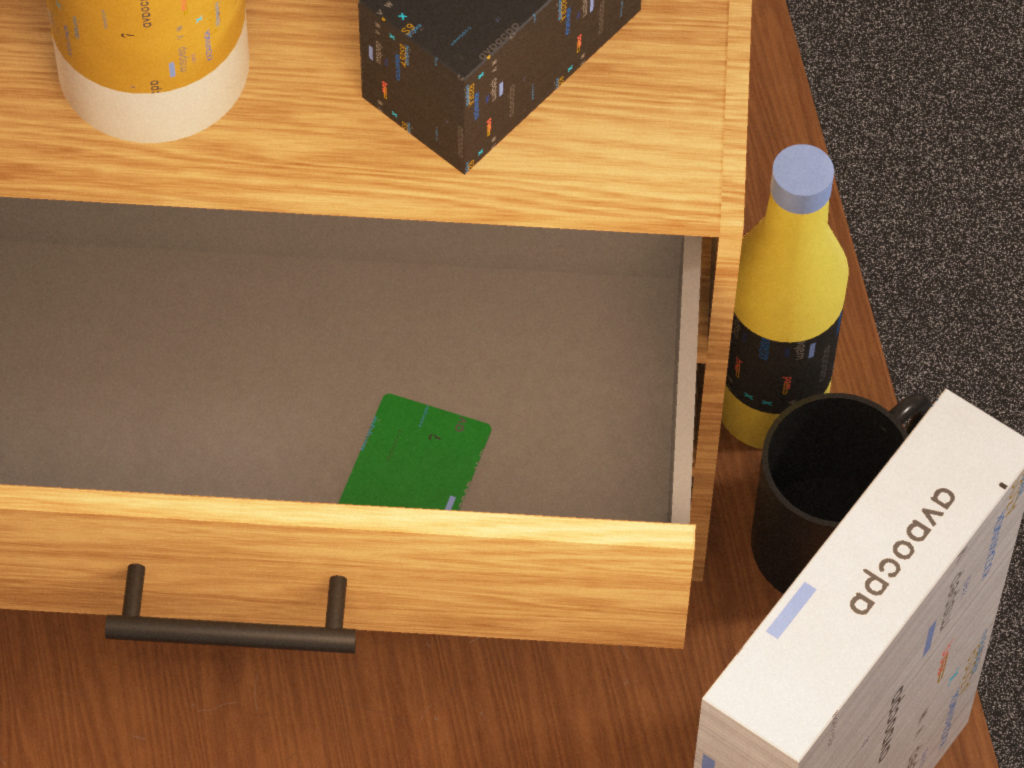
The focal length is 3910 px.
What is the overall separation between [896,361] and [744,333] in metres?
0.897

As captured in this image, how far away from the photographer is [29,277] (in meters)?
1.870

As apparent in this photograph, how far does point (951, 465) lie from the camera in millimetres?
1760

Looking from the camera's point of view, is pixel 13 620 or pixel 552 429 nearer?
pixel 552 429

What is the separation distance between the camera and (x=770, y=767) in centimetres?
171.1

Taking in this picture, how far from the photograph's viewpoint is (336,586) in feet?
5.678

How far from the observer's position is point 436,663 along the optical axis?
80.22 inches

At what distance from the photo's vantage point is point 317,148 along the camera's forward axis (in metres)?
1.776

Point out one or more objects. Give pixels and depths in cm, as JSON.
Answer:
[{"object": "bottle", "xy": [785, 299], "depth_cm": 197.4}]

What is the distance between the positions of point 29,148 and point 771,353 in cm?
43.6

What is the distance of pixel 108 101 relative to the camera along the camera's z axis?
1753 millimetres

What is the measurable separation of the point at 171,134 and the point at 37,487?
7.12 inches

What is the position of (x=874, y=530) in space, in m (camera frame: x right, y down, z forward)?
(0.162, 0.065, 1.744)

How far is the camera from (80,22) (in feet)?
5.598

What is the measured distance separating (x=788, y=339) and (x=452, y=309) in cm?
21.8

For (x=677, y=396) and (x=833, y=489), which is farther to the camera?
(x=833, y=489)

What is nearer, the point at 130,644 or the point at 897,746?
the point at 897,746

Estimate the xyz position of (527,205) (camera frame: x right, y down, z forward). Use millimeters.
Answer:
(7, -80, 1762)
